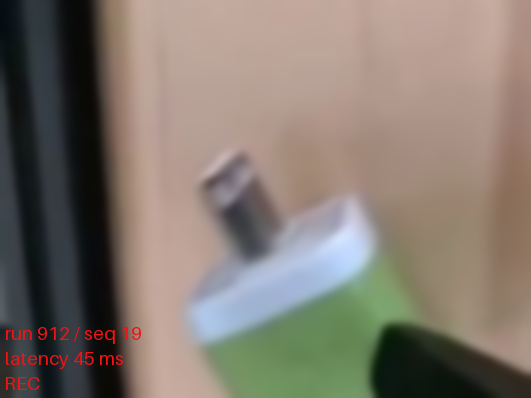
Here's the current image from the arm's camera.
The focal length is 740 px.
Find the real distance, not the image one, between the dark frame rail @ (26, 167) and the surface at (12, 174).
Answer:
0.003 m
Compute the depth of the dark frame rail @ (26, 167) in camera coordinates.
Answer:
0.153 m
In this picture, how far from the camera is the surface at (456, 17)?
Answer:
0.131 m
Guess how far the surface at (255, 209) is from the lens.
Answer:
0.128 m
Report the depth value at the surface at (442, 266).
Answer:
0.142 m
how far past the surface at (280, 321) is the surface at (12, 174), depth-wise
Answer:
0.033 m
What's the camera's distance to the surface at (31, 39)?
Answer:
0.144 m
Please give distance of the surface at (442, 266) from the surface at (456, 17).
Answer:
0.044 m
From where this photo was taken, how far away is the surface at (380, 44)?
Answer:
0.135 m
